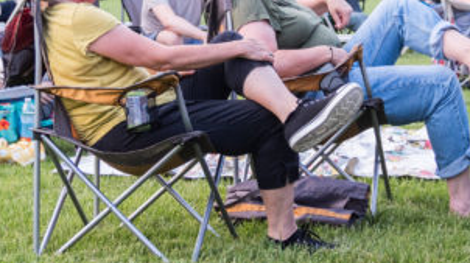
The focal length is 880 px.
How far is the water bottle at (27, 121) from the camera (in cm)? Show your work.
Edges: (27, 98), (27, 139)
Physical span ≈ 24.4 cm
Apparent span = 139 − 98 = 41 px
Depth = focal length × physical span / apparent span = 880 × 24.4 / 41 = 523.7 cm
